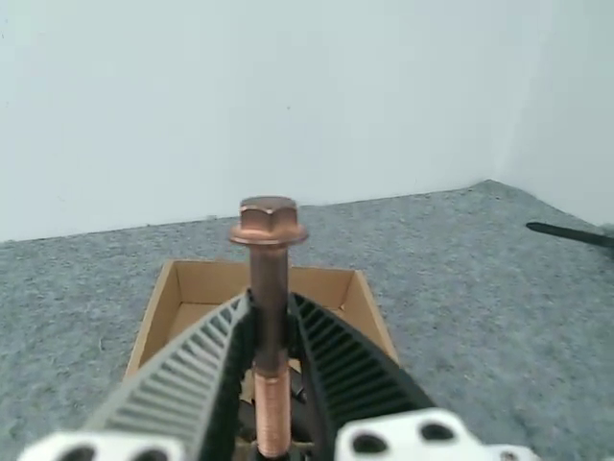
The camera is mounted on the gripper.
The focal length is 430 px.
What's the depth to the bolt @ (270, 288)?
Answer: 11.7 cm
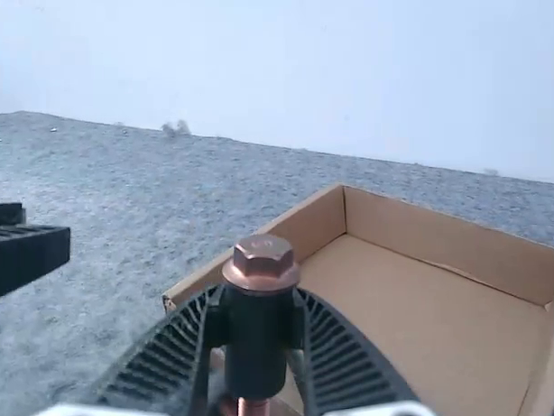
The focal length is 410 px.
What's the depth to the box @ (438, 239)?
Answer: 25.6 cm
